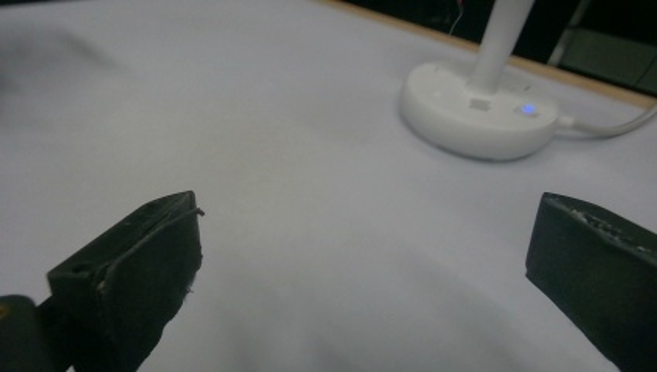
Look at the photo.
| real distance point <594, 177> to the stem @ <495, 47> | 11.7 centimeters |
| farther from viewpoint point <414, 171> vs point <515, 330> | point <414, 171> |
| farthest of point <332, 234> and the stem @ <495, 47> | the stem @ <495, 47> |
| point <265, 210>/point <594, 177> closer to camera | point <265, 210> |
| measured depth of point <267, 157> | 23.0 centimeters |
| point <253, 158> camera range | 22.8 centimeters |
